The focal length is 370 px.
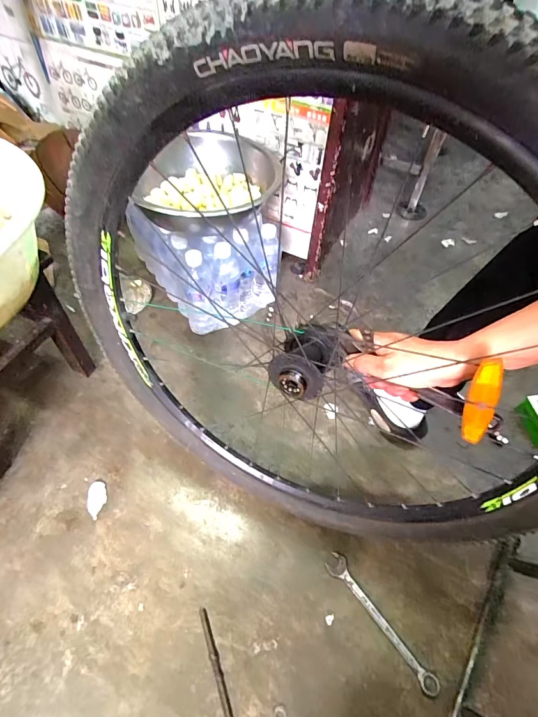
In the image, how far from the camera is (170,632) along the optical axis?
0.552 metres

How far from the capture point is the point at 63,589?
0.576 metres

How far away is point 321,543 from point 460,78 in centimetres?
63.3

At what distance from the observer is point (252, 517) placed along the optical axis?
65.4cm

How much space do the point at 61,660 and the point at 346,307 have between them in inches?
34.67

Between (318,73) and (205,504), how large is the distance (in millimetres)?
630

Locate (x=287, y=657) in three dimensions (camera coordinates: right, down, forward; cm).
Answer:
(2.7, 43.3, 54.1)

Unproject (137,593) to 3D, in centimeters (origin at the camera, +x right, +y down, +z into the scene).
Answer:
(-20.5, 36.4, 57.9)

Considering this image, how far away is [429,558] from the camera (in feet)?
2.062

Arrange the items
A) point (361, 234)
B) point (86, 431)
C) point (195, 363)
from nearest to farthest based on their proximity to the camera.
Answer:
point (86, 431) < point (195, 363) < point (361, 234)

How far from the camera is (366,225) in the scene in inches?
47.81

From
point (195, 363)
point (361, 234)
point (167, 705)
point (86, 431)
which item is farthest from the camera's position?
point (361, 234)

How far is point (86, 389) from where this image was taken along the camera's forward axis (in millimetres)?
791

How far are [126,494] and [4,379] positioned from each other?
1.314 ft

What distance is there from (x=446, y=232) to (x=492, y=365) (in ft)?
3.498

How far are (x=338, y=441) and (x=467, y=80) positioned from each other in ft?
2.062

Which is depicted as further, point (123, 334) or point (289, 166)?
point (289, 166)

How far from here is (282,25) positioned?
23.3 cm

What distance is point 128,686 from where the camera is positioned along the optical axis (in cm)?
51.6

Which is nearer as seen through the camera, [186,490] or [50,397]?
[186,490]

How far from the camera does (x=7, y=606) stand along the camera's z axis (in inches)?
22.09

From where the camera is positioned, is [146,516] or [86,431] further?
[86,431]

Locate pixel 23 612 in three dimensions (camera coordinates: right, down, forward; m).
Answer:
(-0.366, 0.379, 0.558)
